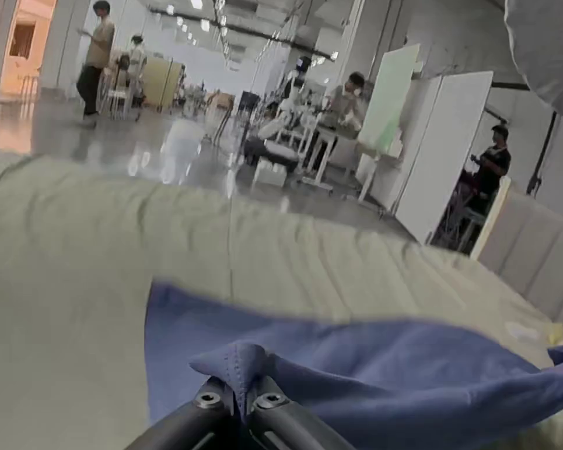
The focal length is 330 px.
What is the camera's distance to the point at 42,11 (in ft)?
15.029

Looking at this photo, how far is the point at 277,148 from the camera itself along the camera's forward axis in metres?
3.993

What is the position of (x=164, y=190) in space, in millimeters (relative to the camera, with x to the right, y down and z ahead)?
(-320, -96, 875)

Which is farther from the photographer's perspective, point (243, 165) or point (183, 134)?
point (183, 134)

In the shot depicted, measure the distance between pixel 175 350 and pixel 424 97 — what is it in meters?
4.098

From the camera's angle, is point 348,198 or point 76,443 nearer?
point 76,443

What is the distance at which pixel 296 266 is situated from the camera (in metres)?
0.697

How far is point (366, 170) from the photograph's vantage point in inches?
192.07

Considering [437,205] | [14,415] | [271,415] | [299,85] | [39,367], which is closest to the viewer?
[271,415]

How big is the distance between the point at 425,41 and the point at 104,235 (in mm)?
7292

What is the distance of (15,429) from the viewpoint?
18.4 cm

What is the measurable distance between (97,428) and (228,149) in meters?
4.845

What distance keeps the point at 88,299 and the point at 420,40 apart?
24.022 feet

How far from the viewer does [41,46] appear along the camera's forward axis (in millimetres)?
4853

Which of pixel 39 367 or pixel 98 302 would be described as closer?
pixel 39 367

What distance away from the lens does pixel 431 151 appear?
322.9 centimetres

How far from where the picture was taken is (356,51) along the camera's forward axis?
5380 mm

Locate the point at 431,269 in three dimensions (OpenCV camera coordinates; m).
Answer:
(0.472, 0.136, 0.978)

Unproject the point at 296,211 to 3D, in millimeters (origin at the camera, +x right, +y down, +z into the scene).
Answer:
(135, -116, 2928)

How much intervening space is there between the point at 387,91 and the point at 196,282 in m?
4.380

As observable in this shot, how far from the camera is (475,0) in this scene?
18.149 feet

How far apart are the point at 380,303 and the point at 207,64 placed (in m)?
6.992

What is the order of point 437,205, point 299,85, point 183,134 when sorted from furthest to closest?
1. point 183,134
2. point 299,85
3. point 437,205
